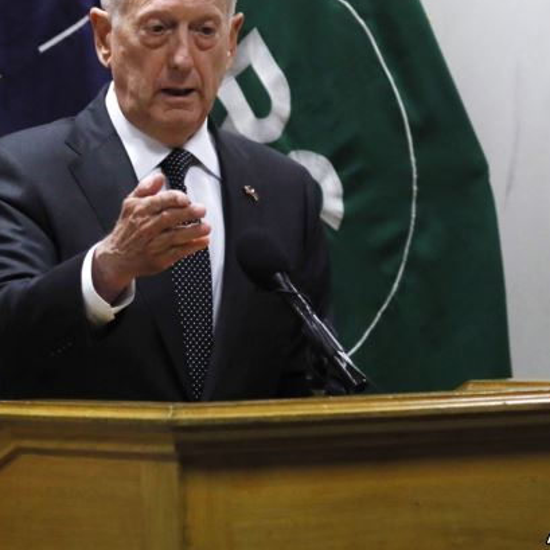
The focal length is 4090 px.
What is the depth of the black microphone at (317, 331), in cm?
468.3
